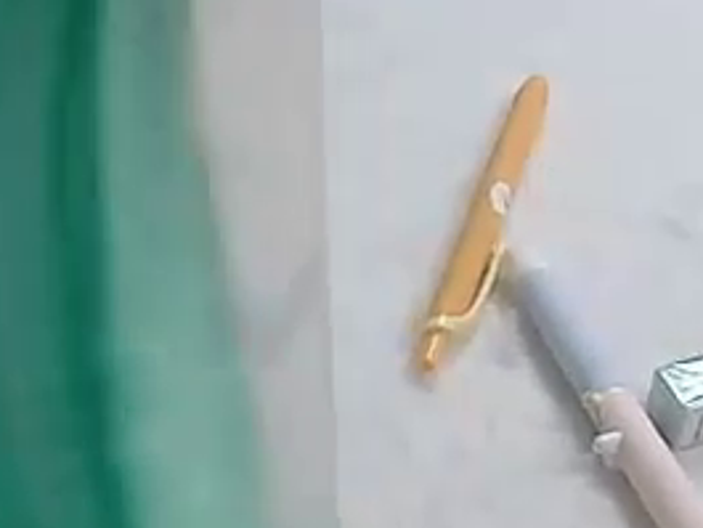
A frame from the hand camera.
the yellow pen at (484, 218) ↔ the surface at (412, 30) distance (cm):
12.0
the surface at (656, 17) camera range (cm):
46.4
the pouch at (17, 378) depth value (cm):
12.9
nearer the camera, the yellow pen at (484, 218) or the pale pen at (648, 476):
pale pen
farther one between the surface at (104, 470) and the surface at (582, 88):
surface at (582, 88)
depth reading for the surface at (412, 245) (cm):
36.7
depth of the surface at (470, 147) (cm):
40.4
